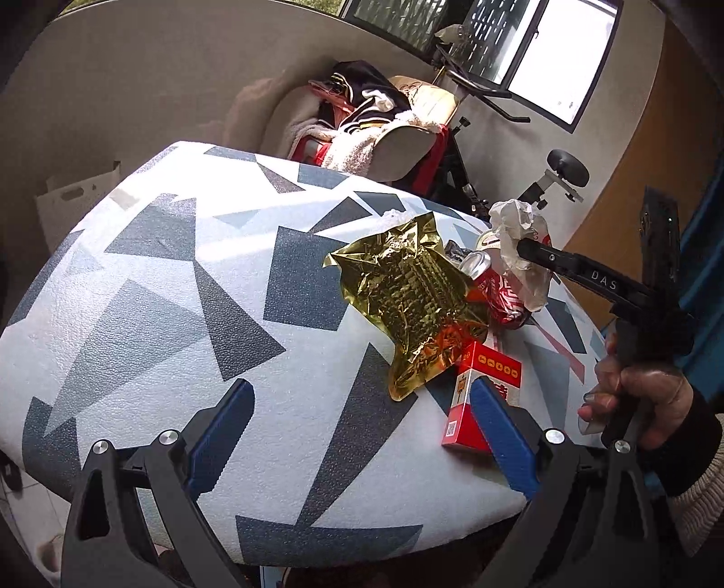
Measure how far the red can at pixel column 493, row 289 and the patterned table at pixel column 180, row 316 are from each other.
The 3D distance between the red can at pixel column 493, row 289 and the patterned table at pixel column 180, row 316 comes to 320 mm.
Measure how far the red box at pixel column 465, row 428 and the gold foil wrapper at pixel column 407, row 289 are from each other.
The 3D distance between the red box at pixel column 465, row 428 and the gold foil wrapper at pixel column 407, row 289 comes to 116 mm.
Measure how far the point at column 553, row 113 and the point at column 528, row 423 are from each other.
The 3D distance between the point at column 553, row 113 and the point at column 528, row 423 comes to 1720 mm.
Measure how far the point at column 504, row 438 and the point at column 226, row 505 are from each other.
The 3D distance between the point at column 504, row 438 and the point at column 226, row 505 comes to 150 mm.
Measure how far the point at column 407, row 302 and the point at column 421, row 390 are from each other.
The 3D distance between the point at column 407, row 302 and the point at column 421, row 390 comes to 76 mm.
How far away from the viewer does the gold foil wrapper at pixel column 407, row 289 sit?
The camera's distance to the gold foil wrapper at pixel column 407, row 289 comes out to 216 mm.
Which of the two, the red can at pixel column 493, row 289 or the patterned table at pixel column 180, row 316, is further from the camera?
In this photo, of the red can at pixel column 493, row 289 and the patterned table at pixel column 180, row 316, the more distant one is the red can.
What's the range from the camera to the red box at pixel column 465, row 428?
The red box at pixel column 465, row 428 appears at a camera distance of 178 mm.
